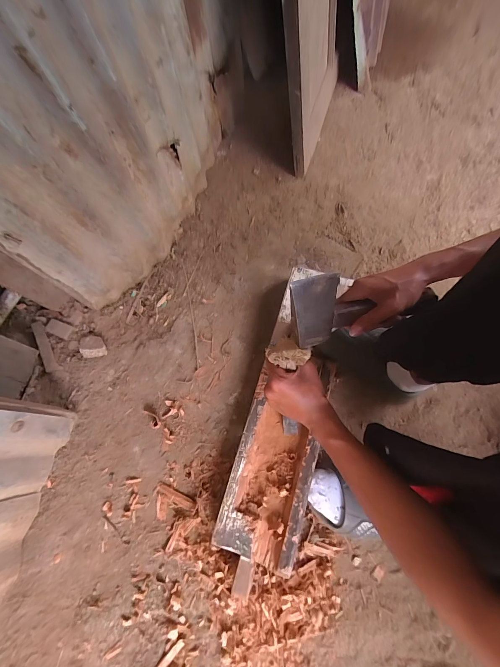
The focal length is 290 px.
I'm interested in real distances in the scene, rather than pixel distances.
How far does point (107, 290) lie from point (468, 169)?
37.30 inches

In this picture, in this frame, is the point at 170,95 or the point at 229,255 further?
the point at 229,255

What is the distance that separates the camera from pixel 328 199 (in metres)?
0.749

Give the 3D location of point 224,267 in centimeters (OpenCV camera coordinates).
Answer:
(-6.3, -16.2, 71.0)

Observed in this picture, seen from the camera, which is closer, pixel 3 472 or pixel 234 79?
pixel 3 472

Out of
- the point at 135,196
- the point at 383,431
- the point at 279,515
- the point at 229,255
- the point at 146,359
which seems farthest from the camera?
the point at 229,255

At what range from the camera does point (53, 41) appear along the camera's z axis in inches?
12.95

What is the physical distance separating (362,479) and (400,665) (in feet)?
1.222

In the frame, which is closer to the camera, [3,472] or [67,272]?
[3,472]

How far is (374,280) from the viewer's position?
1.355ft

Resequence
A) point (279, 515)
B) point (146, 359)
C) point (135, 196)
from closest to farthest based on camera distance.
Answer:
point (279, 515), point (135, 196), point (146, 359)

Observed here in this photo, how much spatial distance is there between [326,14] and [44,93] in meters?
0.595

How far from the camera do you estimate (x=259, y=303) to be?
67.7 cm

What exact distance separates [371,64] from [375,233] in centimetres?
52.2

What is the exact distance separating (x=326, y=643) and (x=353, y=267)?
2.317ft

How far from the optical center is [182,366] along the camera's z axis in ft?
2.032

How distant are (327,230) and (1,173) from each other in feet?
2.062

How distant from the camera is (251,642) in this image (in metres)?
0.471

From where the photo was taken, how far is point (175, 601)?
1.612ft

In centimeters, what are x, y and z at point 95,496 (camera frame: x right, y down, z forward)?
(-28.9, 30.5, 54.4)

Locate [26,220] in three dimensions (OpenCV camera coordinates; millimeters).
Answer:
(-314, -158, 409)

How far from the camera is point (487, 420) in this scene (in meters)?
0.572

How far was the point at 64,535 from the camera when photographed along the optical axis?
0.521 meters
